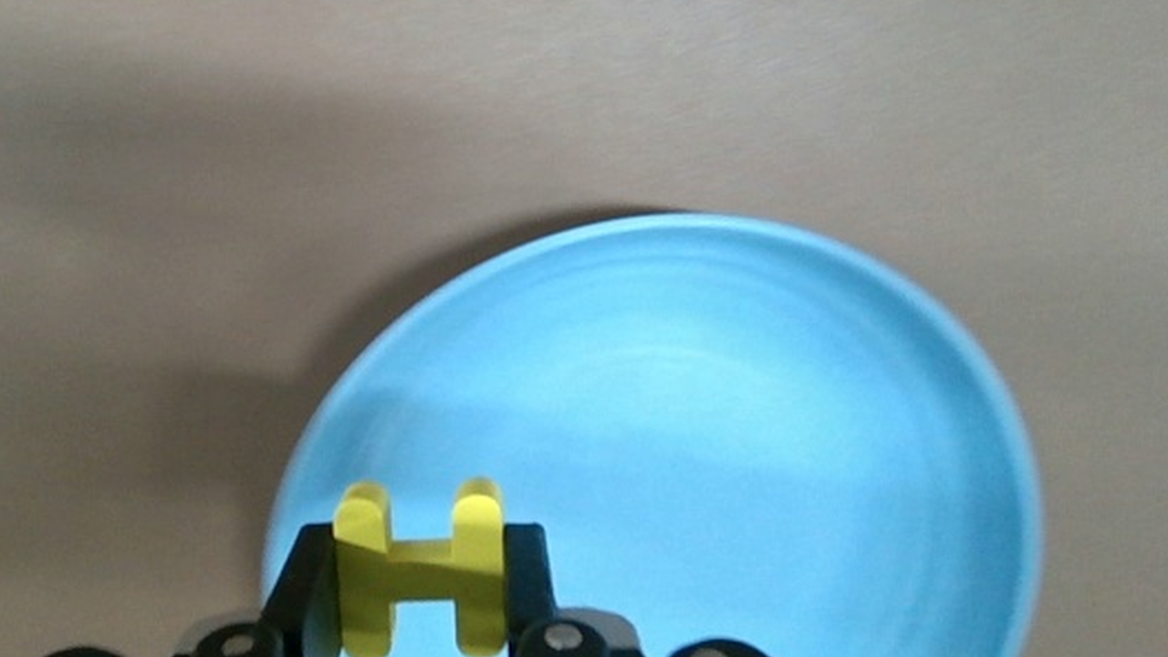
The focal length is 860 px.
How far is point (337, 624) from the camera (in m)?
0.149
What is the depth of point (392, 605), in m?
0.151
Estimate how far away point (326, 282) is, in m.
0.217
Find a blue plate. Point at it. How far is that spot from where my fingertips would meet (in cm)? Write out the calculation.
Where the fingertips would meet: pixel (422, 567), depth ≈ 16.4 cm
Blue plate: pixel (766, 450), depth ≈ 22.9 cm
Forward = object depth − fingertip depth = 22.9 − 16.4 = 6.5 cm
Right of the fingertips ≈ 8.8 cm
Down from the fingertips ≈ -0.8 cm
Total distance = √(forward² + right² + down²) = √(6.5² + 8.8² + (-0.8)²) = 11.0 cm
